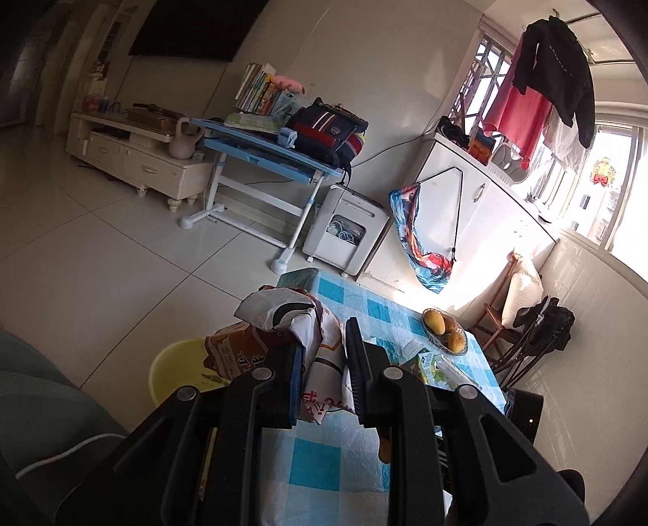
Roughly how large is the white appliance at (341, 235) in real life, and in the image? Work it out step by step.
True size ≈ 43.4 cm
Opposite edges: (329, 262), (362, 195)
Apparent size = sqrt((362 - 329)^2 + (262 - 195)^2) = 75 px
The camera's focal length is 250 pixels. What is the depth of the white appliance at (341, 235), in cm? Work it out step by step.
Depth = focal length * true size / apparent size = 250 * 43.4 / 75 = 144.7 cm
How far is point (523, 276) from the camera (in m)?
1.200
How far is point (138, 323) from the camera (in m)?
0.637
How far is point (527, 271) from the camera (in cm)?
119.5
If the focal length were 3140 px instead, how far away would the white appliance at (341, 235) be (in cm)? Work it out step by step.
Depth = focal length * true size / apparent size = 3140 * 43.4 / 75 = 1817.0 cm
